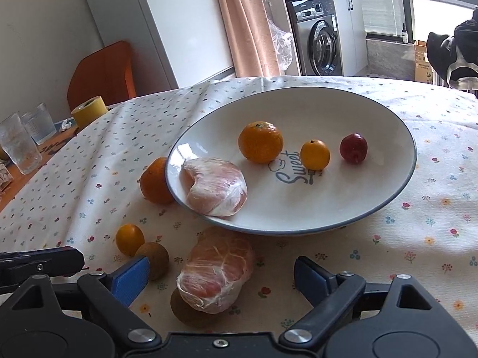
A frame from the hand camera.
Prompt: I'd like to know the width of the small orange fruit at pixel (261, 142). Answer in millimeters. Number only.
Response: 38

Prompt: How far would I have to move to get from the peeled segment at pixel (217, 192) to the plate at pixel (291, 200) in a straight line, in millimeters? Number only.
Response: 66

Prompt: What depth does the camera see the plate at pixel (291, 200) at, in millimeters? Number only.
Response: 198

